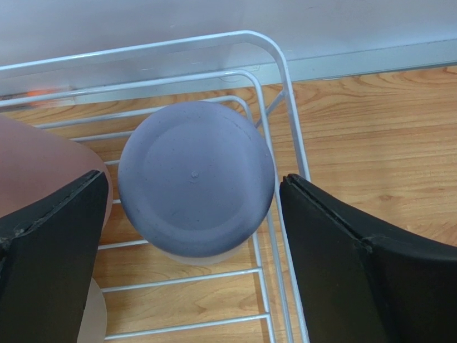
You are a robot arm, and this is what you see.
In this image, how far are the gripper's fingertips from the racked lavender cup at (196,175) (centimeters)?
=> 1.6 cm.
